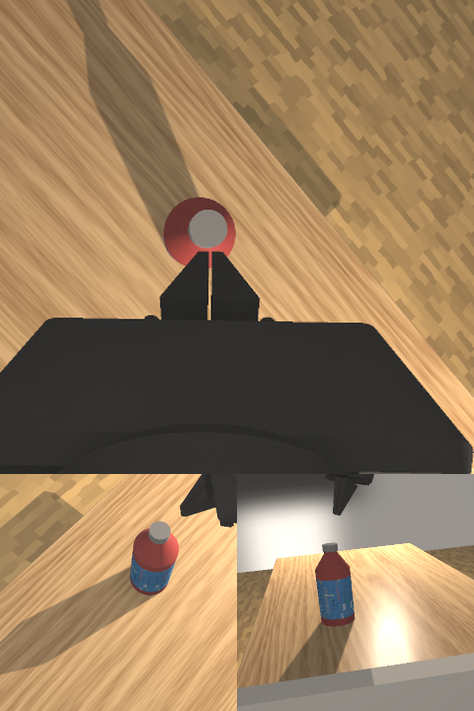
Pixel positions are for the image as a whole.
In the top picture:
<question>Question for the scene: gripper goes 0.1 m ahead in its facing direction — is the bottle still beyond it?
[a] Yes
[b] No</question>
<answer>[b]</answer>
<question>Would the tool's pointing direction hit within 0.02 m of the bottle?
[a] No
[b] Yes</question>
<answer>[b]</answer>
